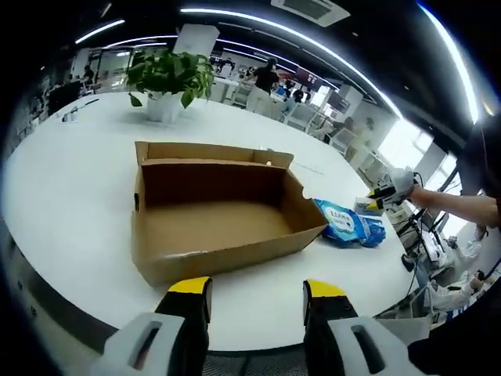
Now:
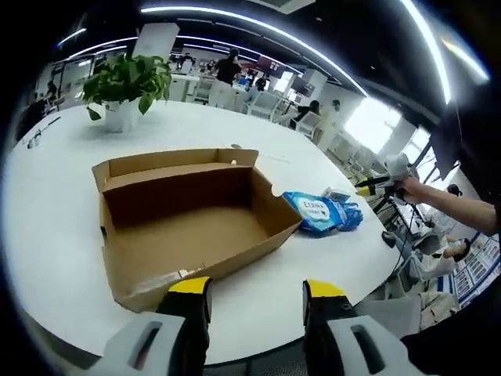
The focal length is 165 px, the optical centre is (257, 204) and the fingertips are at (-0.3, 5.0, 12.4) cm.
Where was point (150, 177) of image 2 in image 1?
[189, 161]
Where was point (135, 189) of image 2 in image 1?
[173, 170]
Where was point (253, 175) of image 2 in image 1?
[286, 176]
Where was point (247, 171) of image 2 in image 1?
[281, 172]
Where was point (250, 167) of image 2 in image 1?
[284, 168]
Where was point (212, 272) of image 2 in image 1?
[234, 255]
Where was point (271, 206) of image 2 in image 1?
[299, 207]
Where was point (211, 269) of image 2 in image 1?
[235, 251]
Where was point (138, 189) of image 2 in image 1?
[177, 170]
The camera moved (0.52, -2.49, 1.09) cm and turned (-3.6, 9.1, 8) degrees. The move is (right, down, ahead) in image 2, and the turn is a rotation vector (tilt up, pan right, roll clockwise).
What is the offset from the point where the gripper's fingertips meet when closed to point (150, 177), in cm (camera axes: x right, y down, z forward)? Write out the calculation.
Same point in image 1: (189, 161)
Lens distortion: too large to triangulate
Depth by eye: about 21.5 cm
Right of the camera: about -16.7 cm
Down from the camera: about -4.2 cm
Offset = (right, down, depth) - fingertips = (-16.7, -4.2, 21.5) - (-0.3, 5.0, 12.4) = (-16.4, -9.2, 9.1) cm
Between the fingers? no
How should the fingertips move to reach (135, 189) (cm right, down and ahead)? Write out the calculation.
Same point in image 1: (173, 170)
Lens distortion: significant, but it mostly cancels in the depth
With the camera's turn undone = (173, 170) rotated by (3.6, -9.1, -8) degrees = (130, 170)
Shift in y = 170 - 189 = -19 px
Pixels from centre = 170 - 204 = -34 px
Depth = (focal length * move down - pixels from centre * move ahead) / shift = (165 * (-2.49) - (-34) * 1.09) / (-19) = (-410.85 - (-37.06)) / (-19) = -373.79 / (-19) = 19.7 cm
Right of the camera: about -18.5 cm
Down from the camera: about -2.2 cm
Offset = (right, down, depth) - fingertips = (-18.5, -2.2, 19.7) - (-0.3, 5.0, 12.4) = (-18.2, -7.2, 7.3) cm
Between the fingers? no
